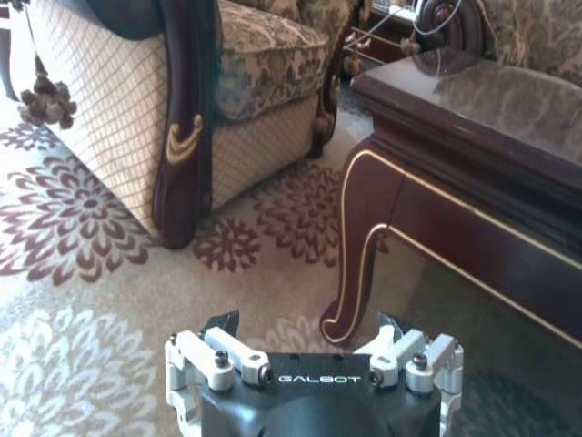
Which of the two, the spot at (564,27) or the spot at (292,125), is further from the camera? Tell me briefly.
Looks like the spot at (564,27).
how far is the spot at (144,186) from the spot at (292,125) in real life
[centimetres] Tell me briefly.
About 59.8 centimeters.
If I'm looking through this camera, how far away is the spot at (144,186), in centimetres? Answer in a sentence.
The depth is 76.7 centimeters.
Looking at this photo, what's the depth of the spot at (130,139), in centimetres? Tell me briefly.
78.1 centimeters.
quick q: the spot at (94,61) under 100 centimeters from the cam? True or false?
True
